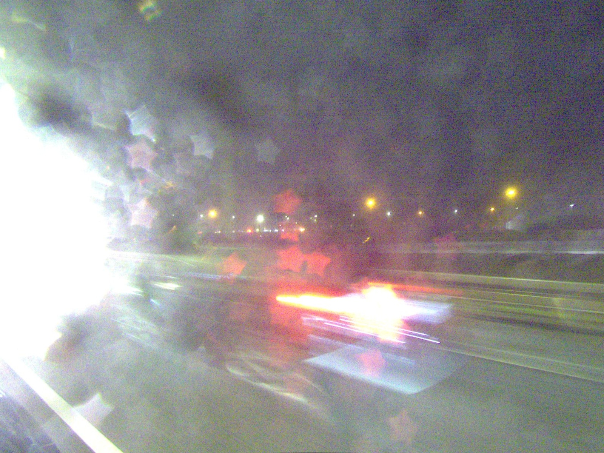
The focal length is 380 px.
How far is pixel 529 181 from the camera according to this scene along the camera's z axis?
9906 mm

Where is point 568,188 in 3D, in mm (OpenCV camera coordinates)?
(7511, -1051, 10352)

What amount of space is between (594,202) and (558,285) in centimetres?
698

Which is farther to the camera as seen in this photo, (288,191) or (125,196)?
(125,196)

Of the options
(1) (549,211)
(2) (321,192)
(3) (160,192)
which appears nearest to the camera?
(1) (549,211)

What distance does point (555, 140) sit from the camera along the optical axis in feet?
31.5

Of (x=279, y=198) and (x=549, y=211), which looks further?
(x=279, y=198)

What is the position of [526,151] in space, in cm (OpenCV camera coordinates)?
(661, -216, 1086)

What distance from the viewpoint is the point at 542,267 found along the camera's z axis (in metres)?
10.7

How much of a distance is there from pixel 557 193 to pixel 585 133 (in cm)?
208

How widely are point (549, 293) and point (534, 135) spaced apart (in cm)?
805

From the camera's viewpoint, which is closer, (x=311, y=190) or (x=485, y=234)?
(x=485, y=234)

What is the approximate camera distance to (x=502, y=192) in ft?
41.1

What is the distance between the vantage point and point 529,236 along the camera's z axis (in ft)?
35.4

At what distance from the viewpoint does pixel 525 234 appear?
11821 mm

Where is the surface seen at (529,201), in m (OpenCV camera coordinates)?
(6.32, -0.67, 10.28)

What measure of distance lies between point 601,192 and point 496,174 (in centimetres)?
251

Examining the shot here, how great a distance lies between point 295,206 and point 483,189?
1102cm

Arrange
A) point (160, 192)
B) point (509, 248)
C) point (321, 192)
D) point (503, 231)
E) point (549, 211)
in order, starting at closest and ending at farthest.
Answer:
1. point (549, 211)
2. point (509, 248)
3. point (503, 231)
4. point (321, 192)
5. point (160, 192)

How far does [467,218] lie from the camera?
1037 centimetres

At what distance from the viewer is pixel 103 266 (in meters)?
15.6

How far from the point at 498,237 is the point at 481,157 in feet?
7.64

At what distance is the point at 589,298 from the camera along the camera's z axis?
13.5 feet
